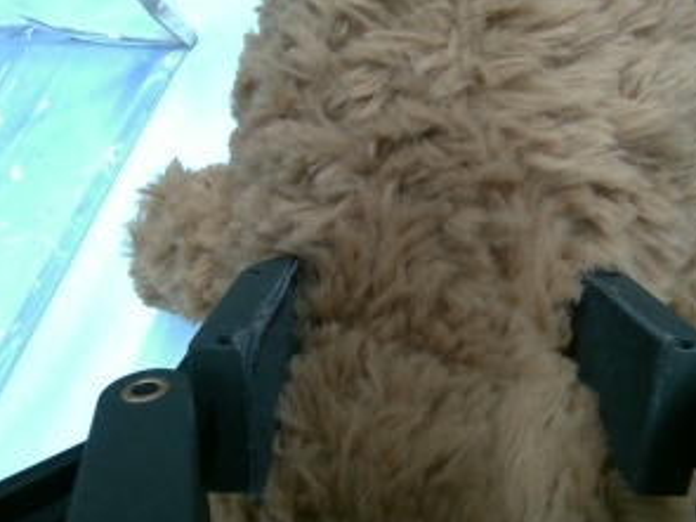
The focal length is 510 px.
Along the optical axis, the spot at (x=638, y=50) is offset behind the spot at (x=534, y=442) by 2.7 centimeters.
Of the spot at (x=659, y=492) and the spot at (x=22, y=185), the more distant from the viewpoint is the spot at (x=22, y=185).
The nearer to the camera, of the spot at (x=79, y=374) and the spot at (x=246, y=334), is the spot at (x=246, y=334).
The depth at the spot at (x=581, y=386) is 8.6 centimeters.
